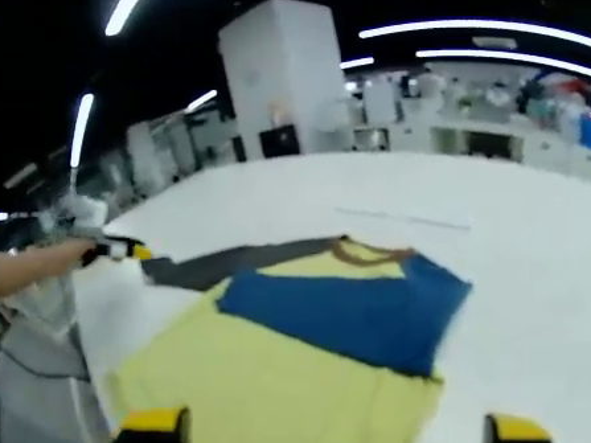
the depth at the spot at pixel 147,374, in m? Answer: 0.284 m
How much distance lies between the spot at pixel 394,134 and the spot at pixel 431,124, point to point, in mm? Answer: 347 mm
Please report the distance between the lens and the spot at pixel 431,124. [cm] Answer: 209.0 cm
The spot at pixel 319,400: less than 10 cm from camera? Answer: no
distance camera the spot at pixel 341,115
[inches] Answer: 103.5 in
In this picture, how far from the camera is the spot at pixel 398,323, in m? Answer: 0.266 m
